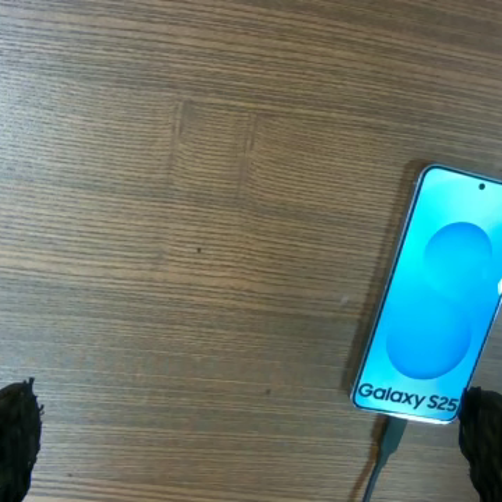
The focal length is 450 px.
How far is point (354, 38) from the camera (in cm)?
22.5
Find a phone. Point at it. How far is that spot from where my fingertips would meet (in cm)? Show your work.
Where the fingertips would meet: pixel (254, 412), depth ≈ 9.5 cm
Phone: pixel (470, 218), depth ≈ 24.4 cm
Forward = object depth − fingertip depth = 24.4 − 9.5 = 14.9 cm
Right of the fingertips ≈ 11.6 cm
Down from the fingertips ≈ -5.2 cm
Total distance = √(forward² + right² + down²) = √(14.9² + 11.6² + (-5.2)²) = 19.6 cm
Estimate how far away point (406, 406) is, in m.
0.27
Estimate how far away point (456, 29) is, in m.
0.23
